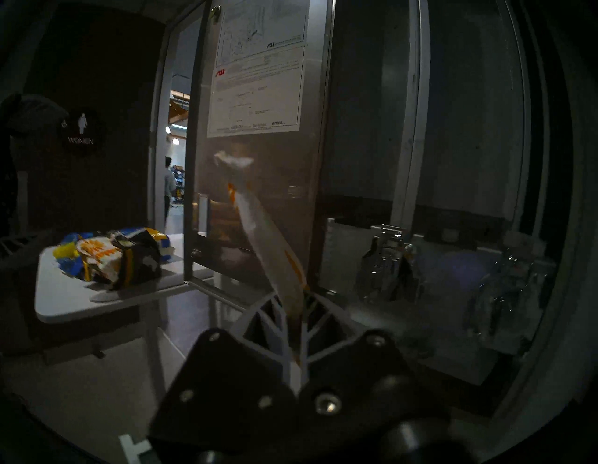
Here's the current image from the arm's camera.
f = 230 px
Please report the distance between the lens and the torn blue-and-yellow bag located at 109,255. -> 0.401 metres
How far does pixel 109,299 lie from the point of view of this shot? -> 0.397 metres
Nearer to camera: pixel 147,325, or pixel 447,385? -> pixel 447,385
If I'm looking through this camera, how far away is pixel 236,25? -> 0.365 metres
